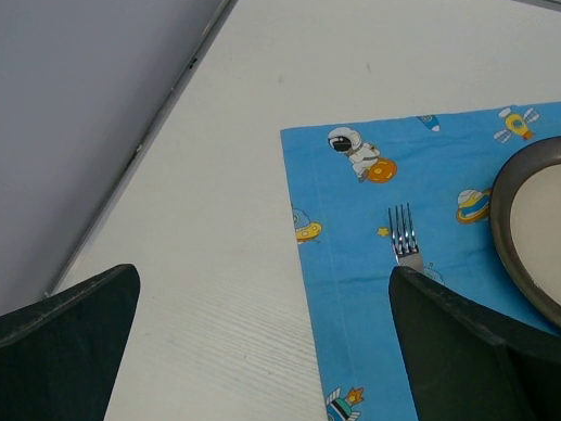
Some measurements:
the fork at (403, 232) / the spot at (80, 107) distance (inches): 12.9
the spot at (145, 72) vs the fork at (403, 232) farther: spot at (145, 72)
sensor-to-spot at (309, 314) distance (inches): 14.6
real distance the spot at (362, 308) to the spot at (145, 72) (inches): 13.9
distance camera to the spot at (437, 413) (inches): 4.1
